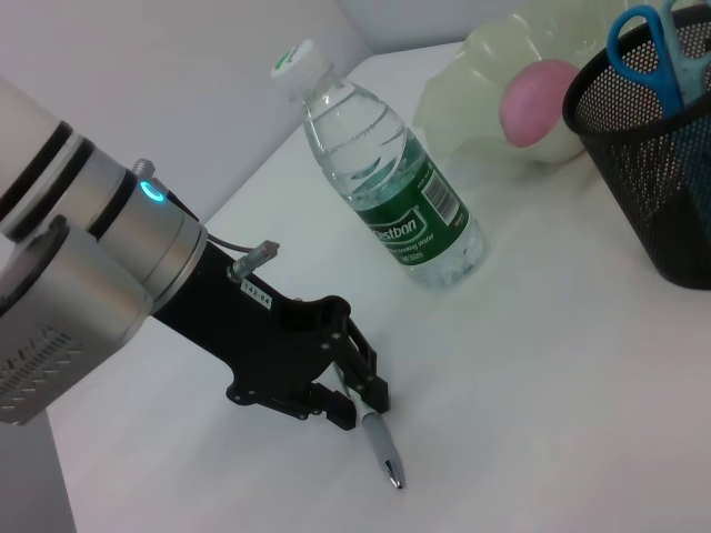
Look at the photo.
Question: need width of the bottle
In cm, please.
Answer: 5.7

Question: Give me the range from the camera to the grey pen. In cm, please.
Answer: 40.1

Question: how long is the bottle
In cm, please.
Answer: 17.9

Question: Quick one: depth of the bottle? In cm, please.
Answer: 39.6

